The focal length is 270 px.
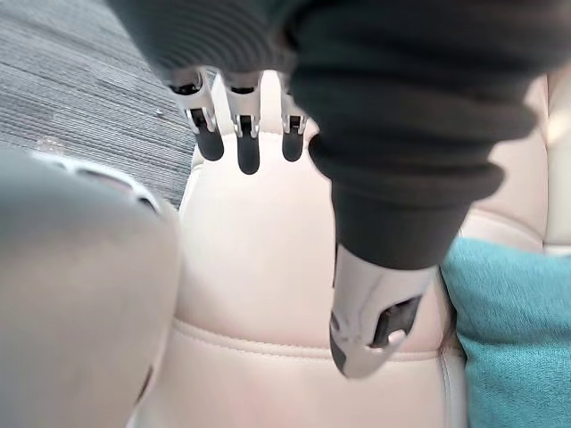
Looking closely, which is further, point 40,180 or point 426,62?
point 40,180

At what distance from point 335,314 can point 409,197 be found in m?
0.044

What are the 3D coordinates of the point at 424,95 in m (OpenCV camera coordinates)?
(0.023, -0.022, 0.047)

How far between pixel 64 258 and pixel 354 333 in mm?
178

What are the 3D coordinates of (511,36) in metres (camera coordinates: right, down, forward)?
(0.034, -0.028, 0.041)

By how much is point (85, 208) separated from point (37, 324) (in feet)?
0.239

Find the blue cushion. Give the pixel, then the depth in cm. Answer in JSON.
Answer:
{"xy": [517, 330], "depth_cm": 27.3}

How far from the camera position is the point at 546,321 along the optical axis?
0.859 feet

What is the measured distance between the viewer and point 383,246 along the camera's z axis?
62mm

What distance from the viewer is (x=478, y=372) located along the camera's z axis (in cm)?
28.9

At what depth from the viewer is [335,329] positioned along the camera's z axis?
8.5 centimetres

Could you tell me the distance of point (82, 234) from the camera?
174mm

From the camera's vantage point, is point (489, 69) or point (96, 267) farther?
point (96, 267)

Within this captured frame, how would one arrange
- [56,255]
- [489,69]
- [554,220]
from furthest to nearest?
[554,220], [56,255], [489,69]

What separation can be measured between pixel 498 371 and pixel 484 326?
0.044 metres

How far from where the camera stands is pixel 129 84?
528 millimetres

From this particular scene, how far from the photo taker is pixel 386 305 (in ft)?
0.233

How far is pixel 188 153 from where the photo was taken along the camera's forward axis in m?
0.565
